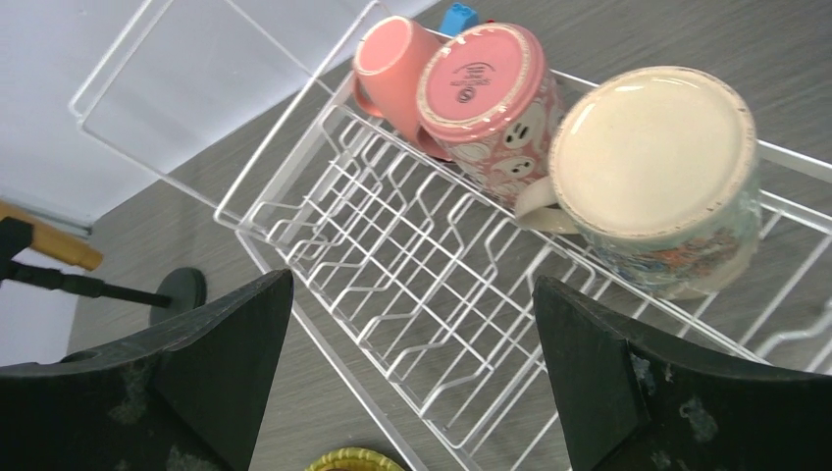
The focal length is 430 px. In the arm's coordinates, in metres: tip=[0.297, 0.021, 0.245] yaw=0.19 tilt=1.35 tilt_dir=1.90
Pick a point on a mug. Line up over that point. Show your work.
Mug: at (490, 102)
Going straight down, the gripper lands at: (563, 364)
Error right in the picture: about 0.013 m (as if seen from straight overhead; perspective puts the point's pixel left of the landing spot)
Error up in the picture: about 0.127 m
Picture right, in the arm's axes = (cos(yaw), sin(yaw)) = (cos(0.19), sin(0.19)) = (0.982, 0.189)
Picture up, in the arm's axes = (-sin(yaw), cos(yaw)) = (-0.189, 0.982)
Move = error right * picture right + error up * picture up = 0.013 * (0.982, 0.189) + 0.127 * (-0.189, 0.982) = (-0.011, 0.127) m
New position = tip + move = (0.297, 0.021) + (-0.011, 0.127) = (0.286, 0.148) m
Distance to move = sqrt((-0.011)^2 + 0.127^2) = 0.127 m
Lined up to begin with (within 0.02 m)? 0.127 >= 0.02, so no
